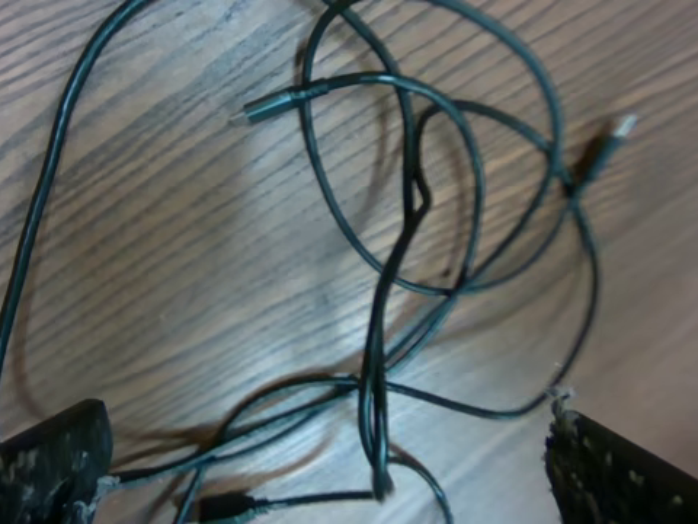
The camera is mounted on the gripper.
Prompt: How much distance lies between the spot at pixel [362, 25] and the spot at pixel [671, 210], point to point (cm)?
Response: That's roughly 22.2 cm.

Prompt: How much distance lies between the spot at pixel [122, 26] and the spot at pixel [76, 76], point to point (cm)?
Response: That's roughly 2.7 cm.

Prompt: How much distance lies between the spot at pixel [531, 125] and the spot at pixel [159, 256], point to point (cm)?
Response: That's roughly 19.9 cm.

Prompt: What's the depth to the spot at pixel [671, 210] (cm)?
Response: About 29.4 cm.

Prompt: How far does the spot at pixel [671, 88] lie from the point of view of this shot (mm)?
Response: Roughly 270 mm.

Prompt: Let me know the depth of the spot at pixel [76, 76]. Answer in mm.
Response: It's roughly 184 mm from the lens.

